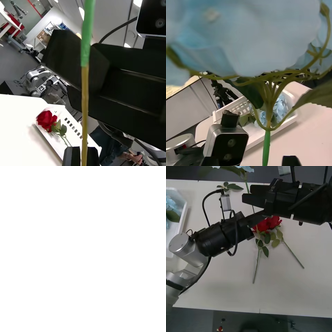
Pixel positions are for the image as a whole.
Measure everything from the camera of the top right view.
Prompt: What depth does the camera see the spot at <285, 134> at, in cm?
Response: 56 centimeters

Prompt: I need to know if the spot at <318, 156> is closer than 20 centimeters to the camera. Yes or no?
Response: no

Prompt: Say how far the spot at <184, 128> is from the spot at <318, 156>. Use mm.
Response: 2414 millimeters

